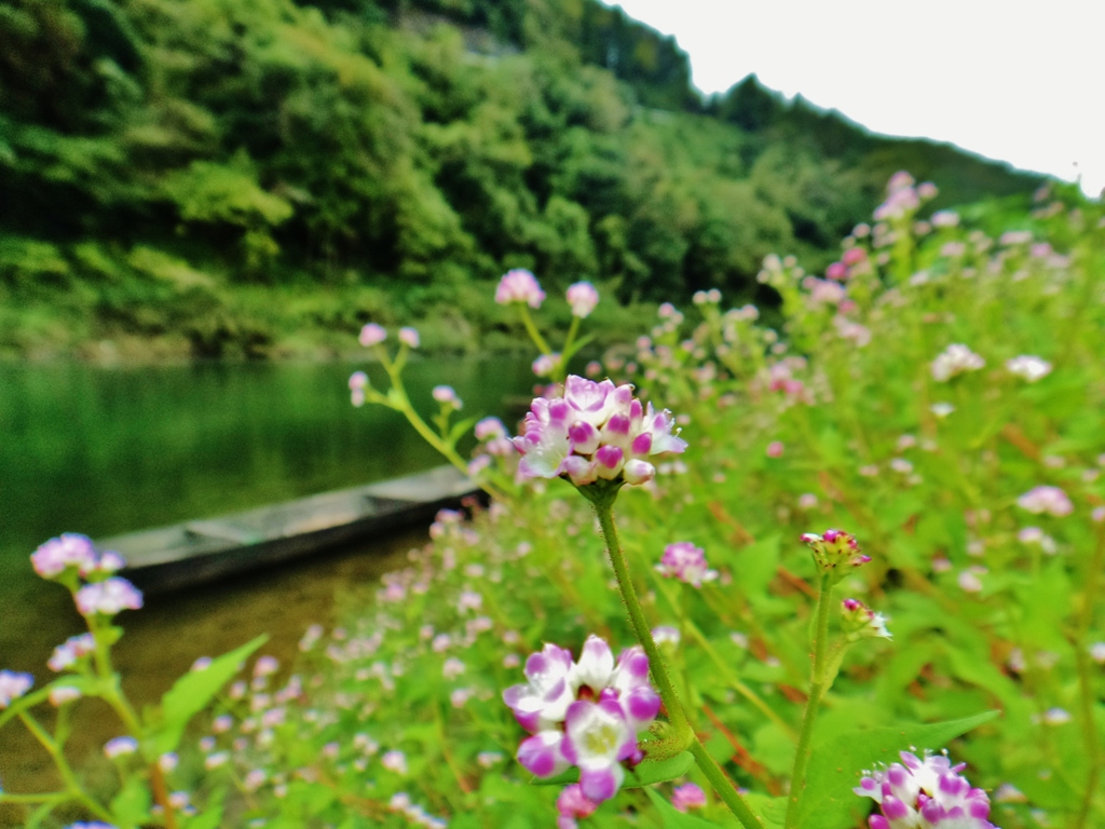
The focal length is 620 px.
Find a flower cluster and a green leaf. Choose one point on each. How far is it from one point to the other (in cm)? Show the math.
Flower cluster: pixel (594, 434), depth ≈ 5.3 cm
Green leaf: pixel (196, 694), depth ≈ 10.2 cm
Gap across the image ≈ 7.6 cm
Depth gap = 10.2 − 5.3 = 4.9 cm
Distance = √(gap across the image² + depth gap²) = √(7.6² + 4.9²) = 9.0 cm
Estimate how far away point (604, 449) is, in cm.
5.1
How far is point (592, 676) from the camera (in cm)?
5.0
